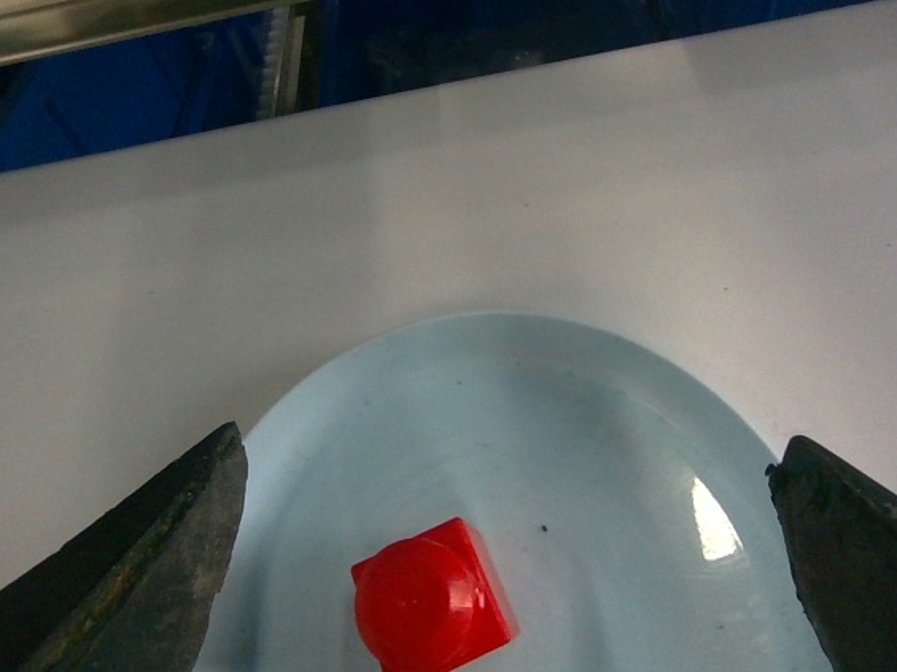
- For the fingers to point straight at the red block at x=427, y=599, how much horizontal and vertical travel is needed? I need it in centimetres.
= left 1.5, then down 7.6
